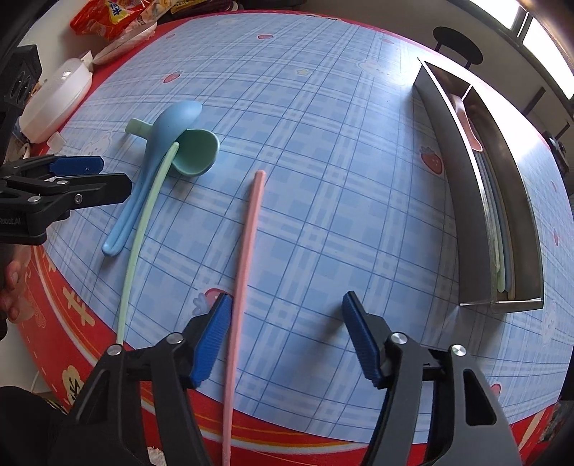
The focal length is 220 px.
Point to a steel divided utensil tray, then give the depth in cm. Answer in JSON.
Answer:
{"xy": [462, 200], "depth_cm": 13.0}

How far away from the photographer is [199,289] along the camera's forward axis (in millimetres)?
130

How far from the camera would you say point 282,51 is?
0.218 metres

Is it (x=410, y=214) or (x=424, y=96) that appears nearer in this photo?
(x=410, y=214)

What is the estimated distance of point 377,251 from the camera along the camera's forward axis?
0.445 ft

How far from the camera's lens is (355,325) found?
0.310ft

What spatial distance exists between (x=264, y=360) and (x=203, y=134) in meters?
0.157

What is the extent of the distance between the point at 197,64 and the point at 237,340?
0.328 meters

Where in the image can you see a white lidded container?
[57, 96]

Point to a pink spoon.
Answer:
(468, 130)

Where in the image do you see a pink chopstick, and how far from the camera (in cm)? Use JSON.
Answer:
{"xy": [244, 258], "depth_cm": 13.2}

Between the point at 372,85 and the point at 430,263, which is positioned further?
the point at 372,85

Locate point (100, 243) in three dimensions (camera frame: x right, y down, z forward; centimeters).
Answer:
(-15.7, 0.4, 14.0)

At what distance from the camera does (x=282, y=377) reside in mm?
113

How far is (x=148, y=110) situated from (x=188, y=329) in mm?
243

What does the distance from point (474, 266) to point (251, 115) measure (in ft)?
0.707

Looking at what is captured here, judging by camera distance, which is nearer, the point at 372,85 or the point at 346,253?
the point at 346,253

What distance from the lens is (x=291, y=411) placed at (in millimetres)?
106

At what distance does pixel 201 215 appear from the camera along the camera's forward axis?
0.145m

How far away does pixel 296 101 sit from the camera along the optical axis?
0.180 meters

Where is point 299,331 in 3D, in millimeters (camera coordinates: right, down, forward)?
(8, 55, 122)
